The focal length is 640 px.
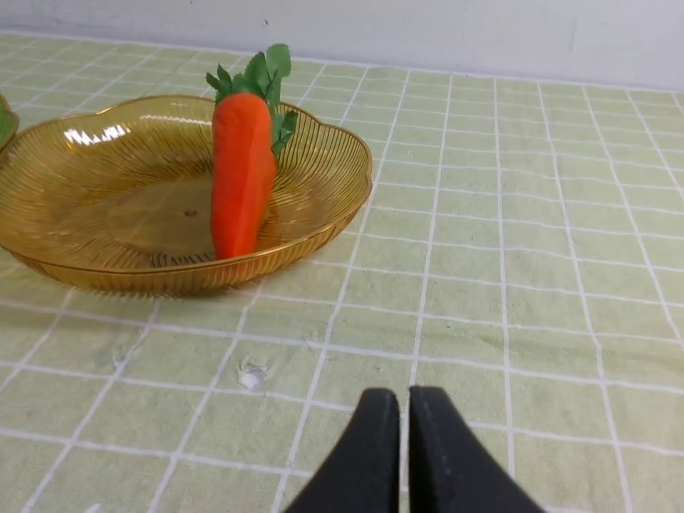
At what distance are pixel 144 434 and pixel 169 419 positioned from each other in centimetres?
1.2

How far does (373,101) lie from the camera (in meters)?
0.664

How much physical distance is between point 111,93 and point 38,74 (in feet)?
0.331

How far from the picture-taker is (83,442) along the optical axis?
295 mm

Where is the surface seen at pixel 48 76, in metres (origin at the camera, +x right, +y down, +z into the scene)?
(-0.301, -0.185, 0.695)

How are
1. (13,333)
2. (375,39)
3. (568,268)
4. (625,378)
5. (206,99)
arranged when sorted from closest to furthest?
(625,378), (13,333), (568,268), (206,99), (375,39)

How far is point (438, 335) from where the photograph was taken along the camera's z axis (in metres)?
0.353

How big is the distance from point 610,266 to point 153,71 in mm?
526

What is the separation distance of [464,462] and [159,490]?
22.0cm

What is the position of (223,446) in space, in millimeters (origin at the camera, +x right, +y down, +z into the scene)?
(-53, 85, 292)

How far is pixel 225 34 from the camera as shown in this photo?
78.6 centimetres

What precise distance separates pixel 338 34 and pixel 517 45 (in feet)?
0.674

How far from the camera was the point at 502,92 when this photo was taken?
0.697 m

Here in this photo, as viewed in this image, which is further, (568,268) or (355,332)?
(568,268)

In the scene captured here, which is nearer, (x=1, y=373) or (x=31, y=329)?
(x=1, y=373)

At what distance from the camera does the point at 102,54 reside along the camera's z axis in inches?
29.93

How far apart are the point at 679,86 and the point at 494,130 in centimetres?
26.6

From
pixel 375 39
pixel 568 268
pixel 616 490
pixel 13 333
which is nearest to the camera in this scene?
pixel 616 490

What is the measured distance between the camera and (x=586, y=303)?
38.3 cm

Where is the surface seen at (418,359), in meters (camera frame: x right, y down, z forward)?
(0.041, 0.055, 0.340)

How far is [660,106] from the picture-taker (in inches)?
26.27

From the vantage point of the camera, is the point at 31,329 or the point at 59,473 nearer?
the point at 59,473

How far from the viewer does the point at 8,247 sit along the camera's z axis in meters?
0.354
